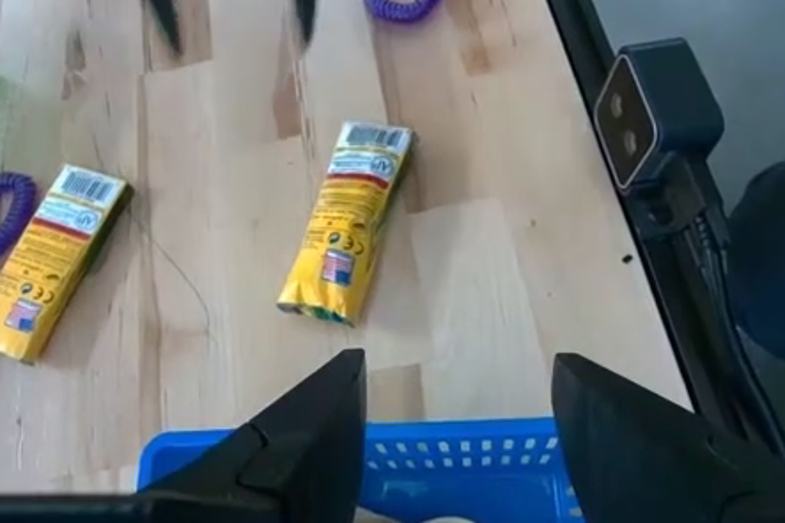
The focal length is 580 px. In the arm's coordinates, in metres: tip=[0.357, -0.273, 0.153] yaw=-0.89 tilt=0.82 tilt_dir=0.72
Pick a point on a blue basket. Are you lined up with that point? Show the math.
Blue basket: at (477, 468)
Where the gripper would land if lowered vertically: (447, 481)
Gap right in the picture: about 0.011 m
Gap up in the picture: about 0.004 m
Picture right, in the arm's axes = (cos(yaw), sin(yaw)) = (cos(-0.89), sin(-0.89)) = (0.629, -0.777)
Picture up, in the arm's axes = (-sin(yaw), cos(yaw)) = (0.777, 0.629)
Move = gap right * picture right + gap up * picture up = 0.011 * (0.629, -0.777) + 0.004 * (0.777, 0.629) = (0.010, -0.006) m
Goal = tip + move = (0.357, -0.273) + (0.010, -0.006) = (0.367, -0.279) m
Distance to move = sqrt(0.010^2 + (-0.006)^2) = 0.012 m
Lined up (within 0.02 m)? 0.012 < 0.02, so yes
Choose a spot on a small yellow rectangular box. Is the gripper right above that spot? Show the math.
Small yellow rectangular box: at (20, 309)
Where the gripper would land if lowered vertically: (447, 481)
Gap right in the picture: about -0.192 m
Gap up in the picture: about 0.074 m
Picture right, in the arm's axes = (cos(yaw), sin(yaw)) = (cos(-0.89), sin(-0.89)) = (0.629, -0.777)
Picture up, in the arm's axes = (-sin(yaw), cos(yaw)) = (0.777, 0.629)
Move = gap right * picture right + gap up * picture up = -0.192 * (0.629, -0.777) + 0.074 * (0.777, 0.629) = (-0.063, 0.196) m
Goal = tip + move = (0.357, -0.273) + (-0.063, 0.196) = (0.294, -0.077) m
Distance to move = sqrt((-0.063)^2 + 0.196^2) = 0.206 m
Lined up (within 0.02 m)? 0.206 >= 0.02, so no
